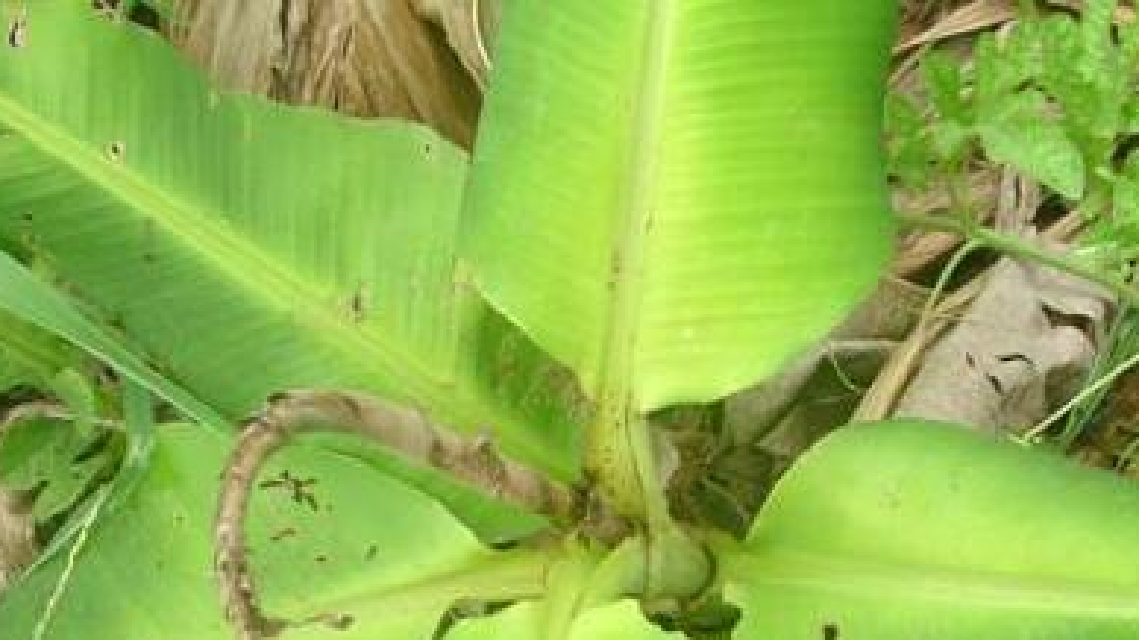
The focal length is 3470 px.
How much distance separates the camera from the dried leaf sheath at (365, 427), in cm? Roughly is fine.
It's 188 cm away.
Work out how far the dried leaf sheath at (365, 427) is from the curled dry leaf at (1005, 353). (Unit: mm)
The distance is about 658 mm.
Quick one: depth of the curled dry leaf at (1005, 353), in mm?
Somewhere near 2388 mm.
